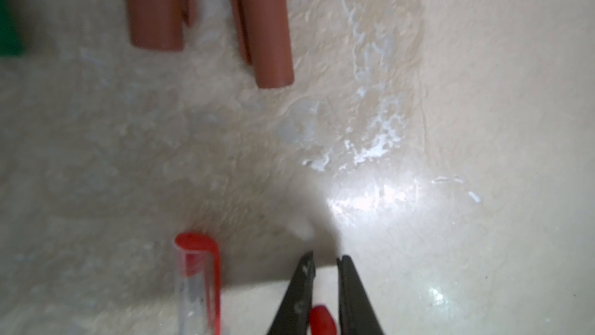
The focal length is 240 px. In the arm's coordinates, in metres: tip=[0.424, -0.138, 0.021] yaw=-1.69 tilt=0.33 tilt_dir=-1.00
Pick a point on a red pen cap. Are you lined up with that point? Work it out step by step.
Red pen cap: at (323, 330)
Going straight down, the gripper lands at: (328, 269)
Error right in the image ≈ -0.007 m
Error up in the image ≈ 0.001 m
Image right, in the arm's axes = (cos(yaw), sin(yaw)) = (cos(-1.69), sin(-1.69)) = (-0.119, -0.993)
Image up, in the arm's axes = (-sin(yaw), cos(yaw)) = (0.993, -0.119)
Move = error right × image right + error up × image up = -0.007 × (-0.119, -0.993) + 0.001 × (0.993, -0.119) = (0.002, 0.007) m
Goal = tip + move = (0.424, -0.138) + (0.002, 0.007) = (0.426, -0.131) m
Length of the move = √(0.002² + 0.007²) = 0.007 m
Lined up (within 0.02 m)? 0.007 < 0.02, so yes
